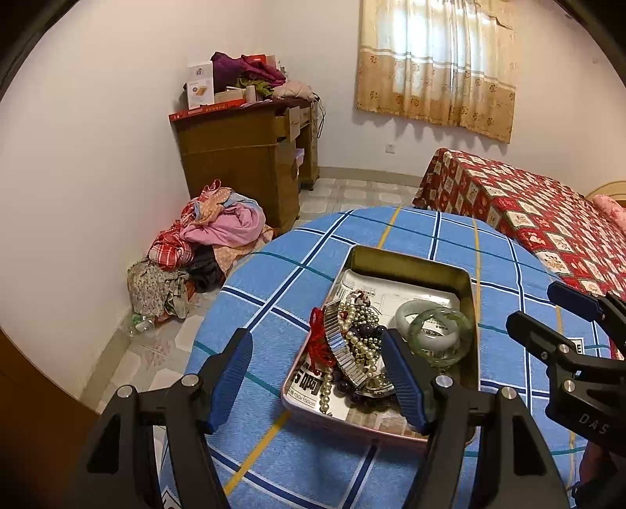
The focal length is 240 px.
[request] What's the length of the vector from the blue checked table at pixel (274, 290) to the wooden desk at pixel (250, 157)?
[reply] ~98.7 cm.
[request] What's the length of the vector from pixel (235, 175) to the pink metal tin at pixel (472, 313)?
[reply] ~119.5 cm.
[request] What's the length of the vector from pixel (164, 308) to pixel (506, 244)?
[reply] ~117.0 cm.
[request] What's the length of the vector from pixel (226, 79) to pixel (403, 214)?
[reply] ~121.0 cm.
